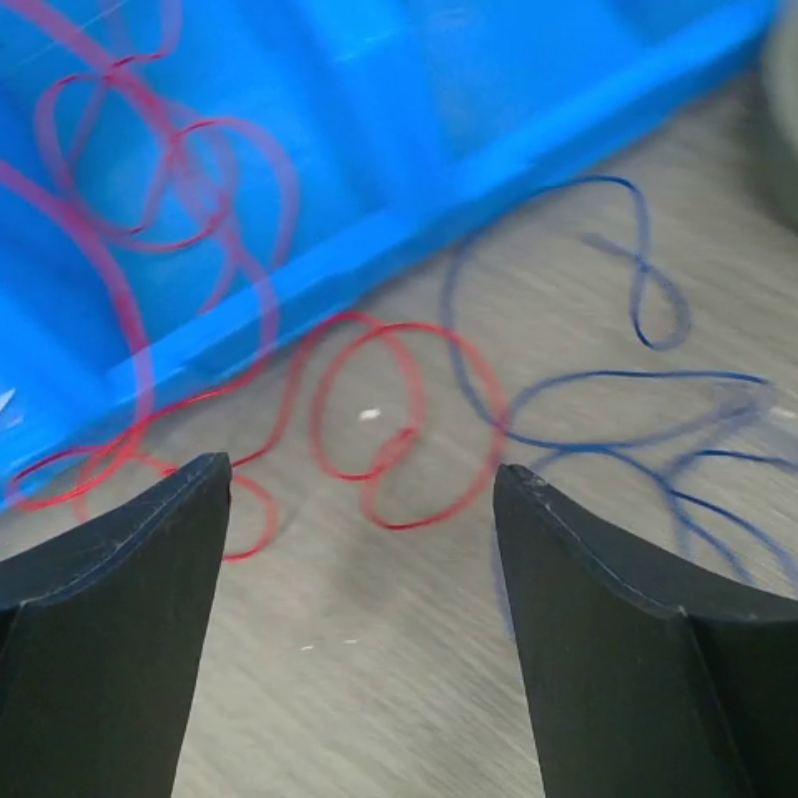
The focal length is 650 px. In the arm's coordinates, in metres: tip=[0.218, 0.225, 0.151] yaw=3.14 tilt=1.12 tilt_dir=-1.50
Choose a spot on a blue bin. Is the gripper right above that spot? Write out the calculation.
Blue bin: at (419, 115)
Going straight down, the gripper lands at: (408, 514)
Offset right in the picture ≈ 0.012 m
Offset up in the picture ≈ 0.125 m
Picture right, in the arm's axes = (cos(yaw), sin(yaw)) = (cos(3.14), sin(3.14)) = (-1.000, 0.002)
Picture up, in the arm's axes = (-sin(yaw), cos(yaw)) = (-0.002, -1.000)
Move = offset right × picture right + offset up × picture up = 0.012 × (-1.000, 0.002) + 0.125 × (-0.002, -1.000) = (-0.012, -0.125) m
Target = tip + move = (0.218, 0.225) + (-0.012, -0.125) = (0.206, 0.100) m
Length of the move = √((-0.012)² + (-0.125)²) = 0.126 m
Lined up (within 0.02 m)? 0.126 ≥ 0.02, so no
